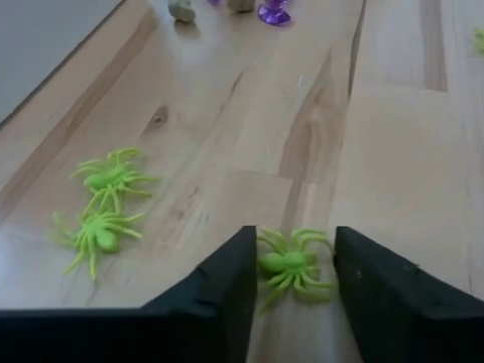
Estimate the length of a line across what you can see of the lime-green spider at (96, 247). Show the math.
Actual size: about 2.5 cm
Edges: (95, 278), (98, 210)
Size in the image = sqrt((98 - 95)^2 + (278 - 210)^2) = 68 px
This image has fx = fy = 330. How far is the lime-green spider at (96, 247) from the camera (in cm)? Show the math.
Distance from the camera = focal length * actual size / size in the image = 330 * 2.5 / 68 = 12.1 cm
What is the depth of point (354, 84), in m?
0.152
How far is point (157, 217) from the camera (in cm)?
11.8
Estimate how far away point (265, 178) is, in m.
0.126
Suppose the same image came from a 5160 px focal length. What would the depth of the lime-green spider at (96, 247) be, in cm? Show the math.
Distance from the camera = focal length * actual size / size in the image = 5160 * 2.5 / 68 = 189.7 cm
